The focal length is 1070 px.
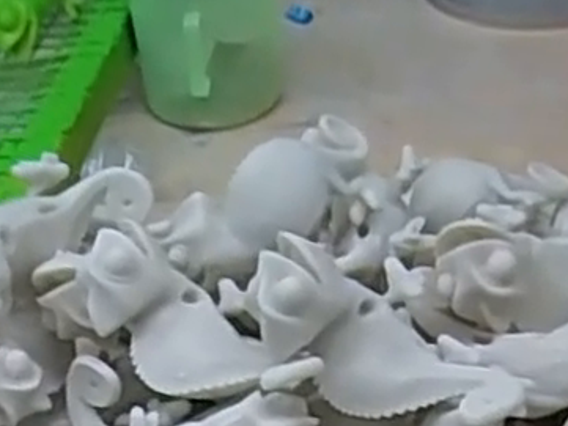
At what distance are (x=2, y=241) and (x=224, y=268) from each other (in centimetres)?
8.8

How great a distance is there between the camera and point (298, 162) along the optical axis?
426mm

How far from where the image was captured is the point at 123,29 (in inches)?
26.32

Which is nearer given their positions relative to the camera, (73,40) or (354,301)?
(354,301)

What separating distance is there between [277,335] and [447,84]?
39.2 cm

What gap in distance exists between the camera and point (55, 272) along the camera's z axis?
421 millimetres

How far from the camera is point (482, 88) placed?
2.365 feet

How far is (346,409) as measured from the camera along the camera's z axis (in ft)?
1.230

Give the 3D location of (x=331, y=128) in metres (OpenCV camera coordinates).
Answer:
(0.020, -0.036, 0.463)

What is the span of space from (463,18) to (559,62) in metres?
0.093

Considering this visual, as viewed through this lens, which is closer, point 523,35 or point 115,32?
point 115,32

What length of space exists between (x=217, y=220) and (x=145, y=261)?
0.048 m

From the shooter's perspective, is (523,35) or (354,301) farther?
(523,35)

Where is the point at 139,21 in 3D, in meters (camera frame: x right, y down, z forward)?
(-0.091, -0.120, 0.677)

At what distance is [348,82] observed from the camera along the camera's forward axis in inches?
28.85

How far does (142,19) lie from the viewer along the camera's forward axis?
67.7 cm

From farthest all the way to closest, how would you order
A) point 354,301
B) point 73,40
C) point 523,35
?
point 523,35 → point 73,40 → point 354,301

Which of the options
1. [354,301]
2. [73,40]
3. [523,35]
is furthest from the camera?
[523,35]

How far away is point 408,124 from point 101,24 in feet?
0.660

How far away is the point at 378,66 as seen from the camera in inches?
29.54

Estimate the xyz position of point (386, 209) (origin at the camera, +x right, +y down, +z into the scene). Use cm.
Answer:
(4.2, -0.1, 44.4)

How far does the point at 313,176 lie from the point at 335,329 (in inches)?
2.84

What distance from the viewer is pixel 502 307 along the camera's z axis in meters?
0.397
